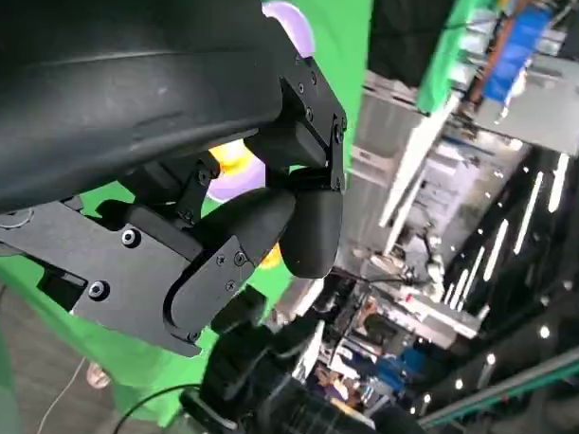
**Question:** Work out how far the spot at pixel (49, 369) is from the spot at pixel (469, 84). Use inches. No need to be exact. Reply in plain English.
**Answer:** Somewhere around 66 inches.

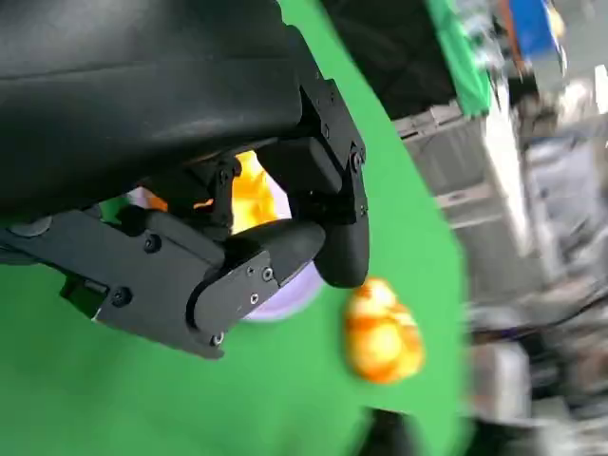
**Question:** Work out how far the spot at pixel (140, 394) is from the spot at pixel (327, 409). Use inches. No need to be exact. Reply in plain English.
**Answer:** Somewhere around 6 inches.

